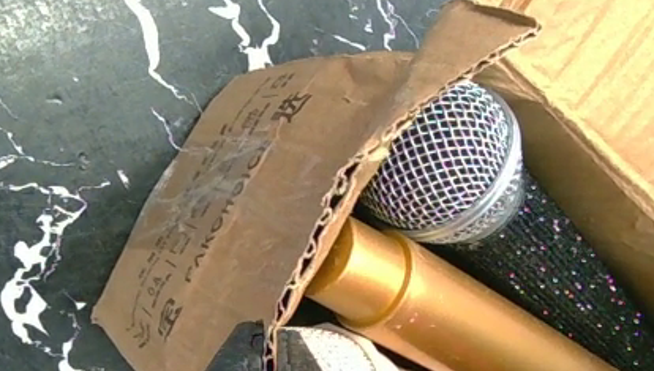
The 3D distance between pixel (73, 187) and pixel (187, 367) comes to fourteen centimetres.
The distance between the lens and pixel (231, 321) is fifteen centimetres.
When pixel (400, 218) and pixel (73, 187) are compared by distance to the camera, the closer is pixel (400, 218).
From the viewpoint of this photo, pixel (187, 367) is sixteen centimetres away.
